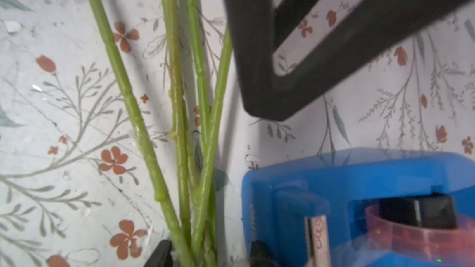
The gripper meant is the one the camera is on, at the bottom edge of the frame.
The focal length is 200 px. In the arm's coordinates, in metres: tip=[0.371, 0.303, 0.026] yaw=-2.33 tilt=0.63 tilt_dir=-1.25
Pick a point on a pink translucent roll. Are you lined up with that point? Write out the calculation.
Pink translucent roll: at (438, 246)
Going straight down, the gripper lands at: (207, 245)
Offset right in the picture ≈ 0.084 m
Offset up in the picture ≈ 0.010 m
Picture right, in the arm's axes = (cos(yaw), sin(yaw)) = (cos(-2.33), sin(-2.33)) = (-0.688, -0.725)
Picture up, in the arm's axes = (-sin(yaw), cos(yaw)) = (0.725, -0.688)
Move = offset right * picture right + offset up * picture up = 0.084 * (-0.688, -0.725) + 0.010 * (0.725, -0.688) = (-0.051, -0.068) m
Target = tip + move = (0.371, 0.303) + (-0.051, -0.068) = (0.320, 0.235) m
Distance to move = sqrt((-0.051)^2 + (-0.068)^2) = 0.085 m
Lined up (within 0.02 m)? 0.085 >= 0.02, so no
